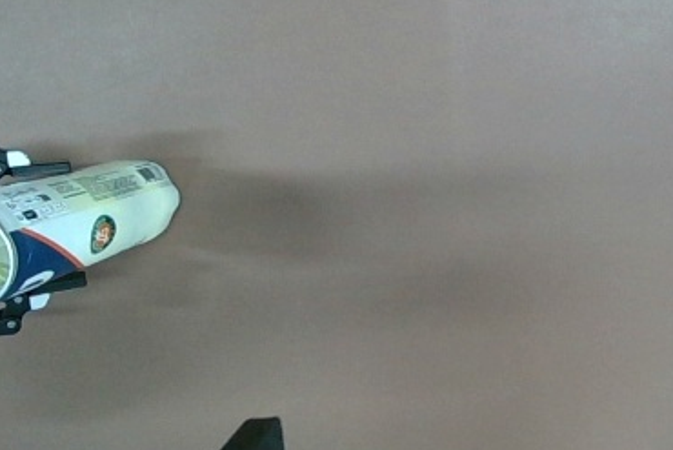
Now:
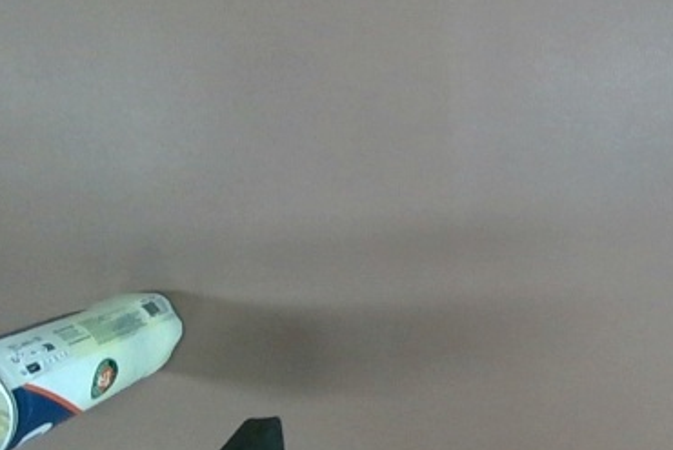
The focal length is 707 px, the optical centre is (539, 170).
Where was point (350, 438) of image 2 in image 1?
[349, 304]
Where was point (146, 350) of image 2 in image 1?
[144, 214]
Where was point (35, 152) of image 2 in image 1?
[19, 18]
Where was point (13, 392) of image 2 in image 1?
[11, 235]
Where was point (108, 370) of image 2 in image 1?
[106, 227]
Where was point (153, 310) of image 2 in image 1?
[149, 176]
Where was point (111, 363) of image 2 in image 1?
[109, 220]
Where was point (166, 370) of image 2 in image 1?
[165, 237]
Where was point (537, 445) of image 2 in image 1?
[533, 311]
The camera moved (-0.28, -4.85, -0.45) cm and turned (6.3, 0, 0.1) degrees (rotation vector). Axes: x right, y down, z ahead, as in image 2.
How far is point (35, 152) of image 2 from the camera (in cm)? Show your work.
Same point in image 1: (19, 18)
Lens distortion: too large to triangulate
Estimated depth ≈ 62.9 cm
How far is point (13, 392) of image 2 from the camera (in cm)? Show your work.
Same point in image 1: (11, 235)
Lens distortion: too large to triangulate
Estimated depth ≈ 42.2 cm
